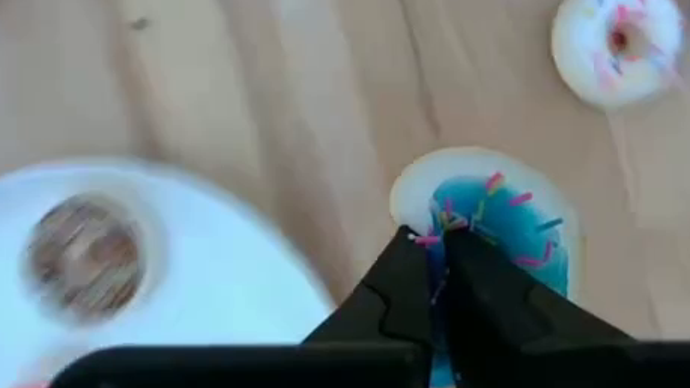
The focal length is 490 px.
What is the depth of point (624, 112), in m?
0.199
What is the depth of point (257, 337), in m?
0.197
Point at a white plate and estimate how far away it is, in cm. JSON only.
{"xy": [238, 294], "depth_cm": 19.6}
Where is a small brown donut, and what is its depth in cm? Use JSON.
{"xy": [87, 260], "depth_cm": 18.9}
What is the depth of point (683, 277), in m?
0.204
